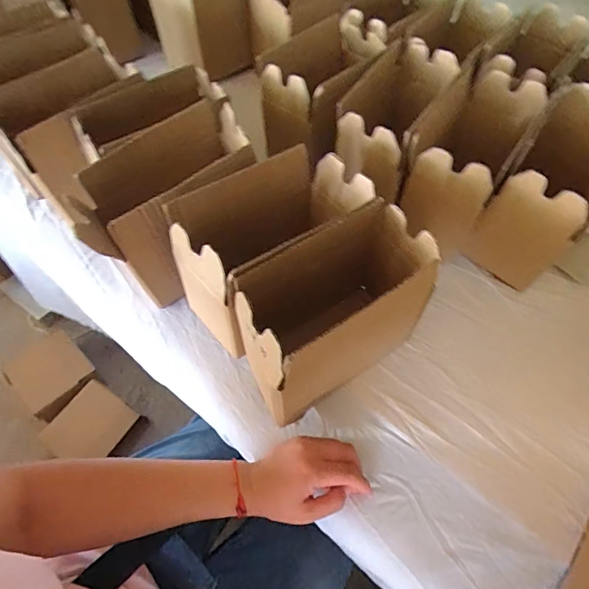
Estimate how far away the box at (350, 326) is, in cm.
44.6
